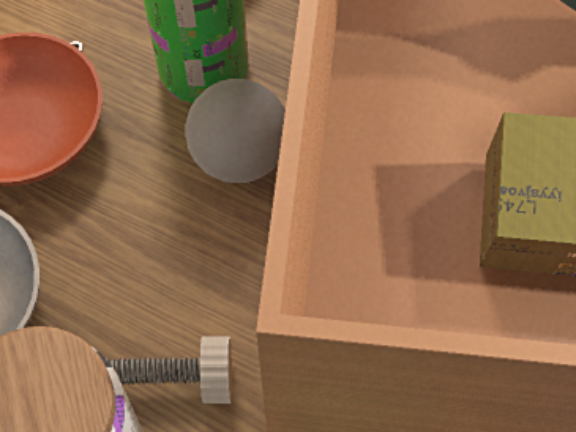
<question>Please report the distance between the lens and the ball @ (235, 130). Tell me briefly.</question>
<answer>Close to 65.8 centimeters.</answer>
<question>Tell me how far into the scene pixel (395, 418) sits, measured from the camera. Tell me briefly.</question>
<answer>I'd say 50.5 centimeters.</answer>
<question>Depth reading at the bowl @ (14, 109)? Tell me briefly.</question>
<answer>Around 73.6 centimeters.</answer>
<question>If I'm looking through this camera, how far away is pixel (18, 405)? Tell me briefly.</question>
<answer>The camera is 48.6 centimeters from pixel (18, 405).</answer>
<question>Checking: how far is the bowl @ (14, 109) from the ball @ (235, 130)? Tell me briefly.</question>
<answer>Just about 17.5 centimeters.</answer>
<question>I'd like the distance from the camera to pixel (355, 338). Tell me briefly.</question>
<answer>It's 42.6 centimeters away.</answer>
